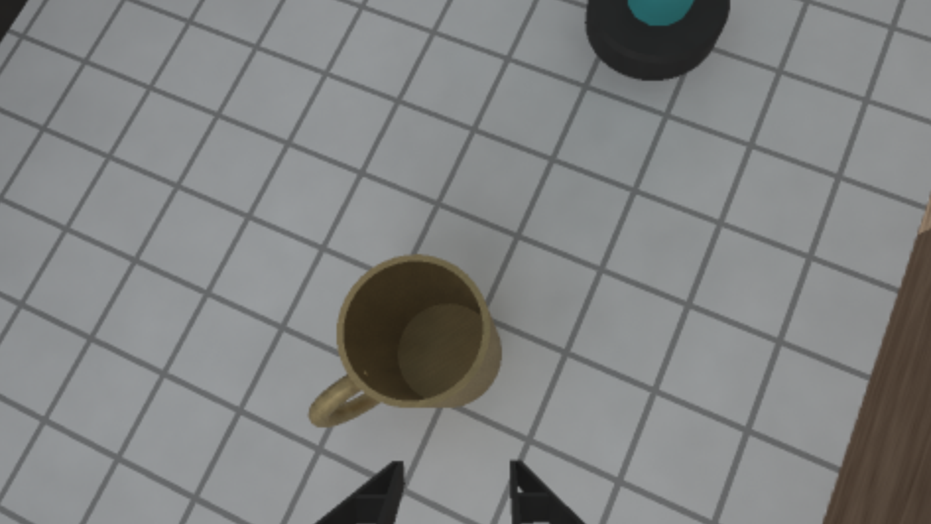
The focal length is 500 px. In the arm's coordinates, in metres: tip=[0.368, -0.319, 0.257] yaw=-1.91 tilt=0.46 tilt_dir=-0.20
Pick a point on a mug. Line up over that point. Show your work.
Mug: pixel (410, 341)
Spot straight below the gripper: (494, 438)
Error right in the image ~ -0.050 m
Error up in the image ~ 0.059 m
Image right, in the arm's axes = (cos(yaw), sin(yaw)) = (cos(-1.91), sin(-1.91)) = (-0.333, -0.943)
Image up, in the arm's axes = (-sin(yaw), cos(yaw)) = (0.943, -0.333)
Move = error right * image right + error up * image up = -0.050 * (-0.333, -0.943) + 0.059 * (0.943, -0.333) = (0.072, 0.028) m
Target = tip + move = (0.368, -0.319) + (0.072, 0.028) = (0.440, -0.291) m
Length of the move = sqrt(0.072**2 + 0.028**2) = 0.077 m
Lined up before moving (within 0.02 m)? 0.077 >= 0.02, so no
